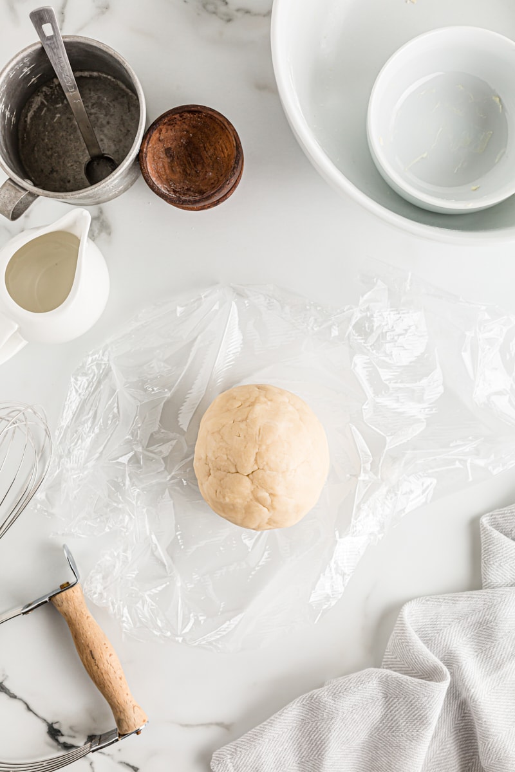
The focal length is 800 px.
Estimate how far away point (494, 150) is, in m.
0.575
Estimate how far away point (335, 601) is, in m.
0.632
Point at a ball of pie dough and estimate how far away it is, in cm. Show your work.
Position in the image: (260, 457)
Edges: (248, 386), (274, 526)
Span in pixels = √((274 − 248)² + (526 − 386)²) = 142 px
Actual span ≈ 10.2 cm
Depth = focal length × actual span ÷ span in pixels = 800 × 10.2 ÷ 142 = 57.5 cm
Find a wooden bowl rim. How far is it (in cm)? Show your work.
Position in the image: (205, 197)
Edges: (167, 109), (217, 204)
Span in pixels = √((217 − 167)² + (204 − 109)²) = 107 px
Actual span ≈ 7.8 cm
Depth = focal length × actual span ÷ span in pixels = 800 × 7.8 ÷ 107 = 58.3 cm
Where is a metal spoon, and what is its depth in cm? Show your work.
Position in the image: (72, 92)
Edges: (39, 8), (104, 178)
Span in pixels = √((104 − 39)² + (178 − 8)²) = 182 px
Actual span ≈ 12.2 cm
Depth = focal length × actual span ÷ span in pixels = 800 × 12.2 ÷ 182 = 53.6 cm
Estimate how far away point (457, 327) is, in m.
0.633
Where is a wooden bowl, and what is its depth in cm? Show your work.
Position in the image: (192, 157)
Edges: (166, 112), (217, 203)
Span in pixels = √((217 − 166)² + (203 − 112)²) = 104 px
Actual span ≈ 7.8 cm
Depth = focal length × actual span ÷ span in pixels = 800 × 7.8 ÷ 104 = 60.0 cm
